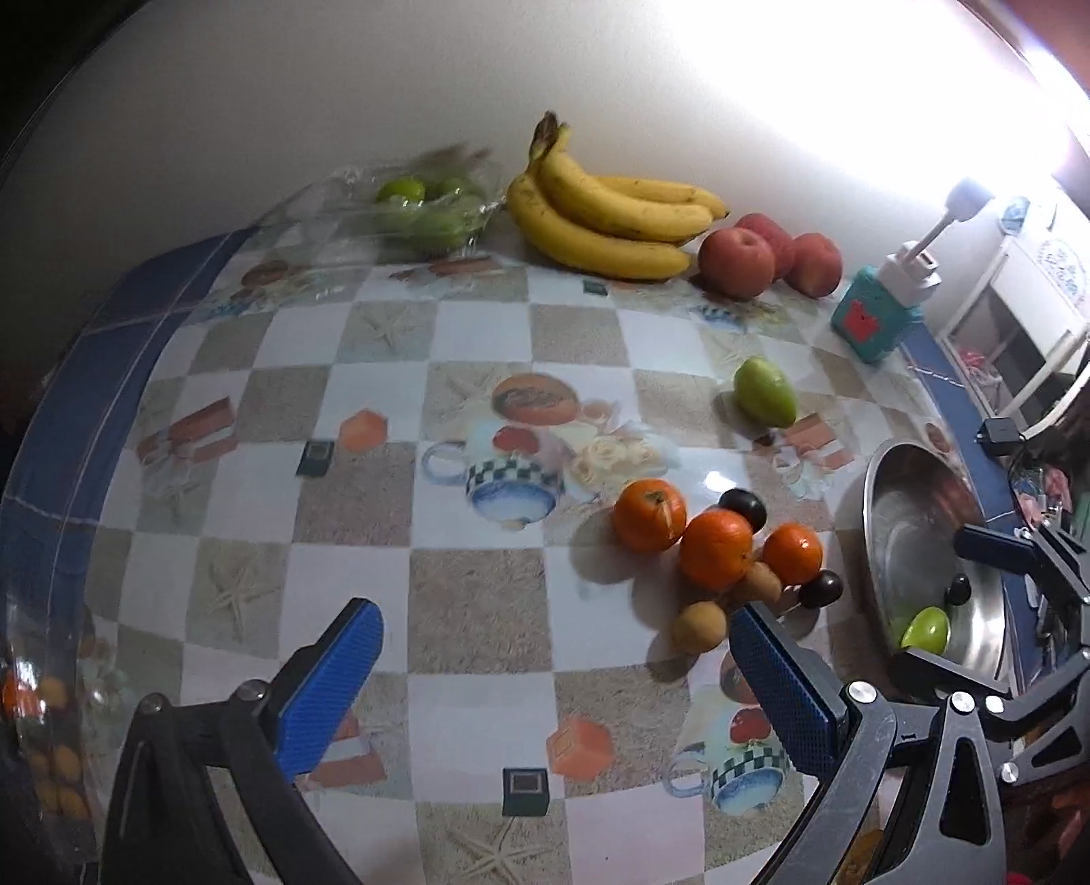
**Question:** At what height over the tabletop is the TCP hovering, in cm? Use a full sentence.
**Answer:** The fingertips are 6.7cm off the tabletop.

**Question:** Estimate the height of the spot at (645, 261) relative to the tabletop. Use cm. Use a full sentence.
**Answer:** Relative to the tabletop, the height of the spot at (645, 261) is 2.2cm.

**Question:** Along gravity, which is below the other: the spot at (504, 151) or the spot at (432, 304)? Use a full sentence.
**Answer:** Of the spot at (504, 151) and the spot at (432, 304), the spot at (432, 304) is lower.

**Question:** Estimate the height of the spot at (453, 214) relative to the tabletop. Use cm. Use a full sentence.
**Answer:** Measured up from the tabletop, the spot at (453, 214) is at 3.8cm.

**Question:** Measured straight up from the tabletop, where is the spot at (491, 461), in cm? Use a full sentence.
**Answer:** Measured up from the tabletop, the spot at (491, 461) is at 0.0cm.

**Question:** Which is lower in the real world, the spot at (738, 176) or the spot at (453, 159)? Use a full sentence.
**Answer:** Of the spot at (738, 176) and the spot at (453, 159), the spot at (453, 159) is lower.

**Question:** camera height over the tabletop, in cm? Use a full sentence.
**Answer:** The lens's height over the tabletop is 19.7cm.

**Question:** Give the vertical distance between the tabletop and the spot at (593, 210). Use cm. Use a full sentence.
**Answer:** The spot at (593, 210) is 5.3cm above the tabletop.

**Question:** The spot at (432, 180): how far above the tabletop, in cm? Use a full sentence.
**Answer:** Relative to the tabletop, the height of the spot at (432, 180) is 3.4cm.

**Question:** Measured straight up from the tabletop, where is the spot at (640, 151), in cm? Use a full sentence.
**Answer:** The spot at (640, 151) is 8.2cm above the tabletop.

